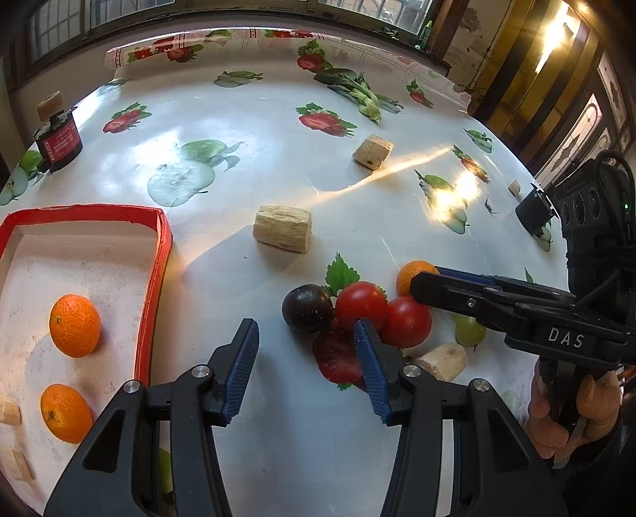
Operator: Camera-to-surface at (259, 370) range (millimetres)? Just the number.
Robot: 124
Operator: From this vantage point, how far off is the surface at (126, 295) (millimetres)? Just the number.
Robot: 124
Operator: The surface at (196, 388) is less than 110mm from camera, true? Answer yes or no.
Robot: Yes
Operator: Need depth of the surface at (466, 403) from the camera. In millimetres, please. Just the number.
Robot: 61
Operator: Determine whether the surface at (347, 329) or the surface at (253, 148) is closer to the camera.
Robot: surface at (347, 329)
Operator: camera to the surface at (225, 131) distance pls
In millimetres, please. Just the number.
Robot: 226
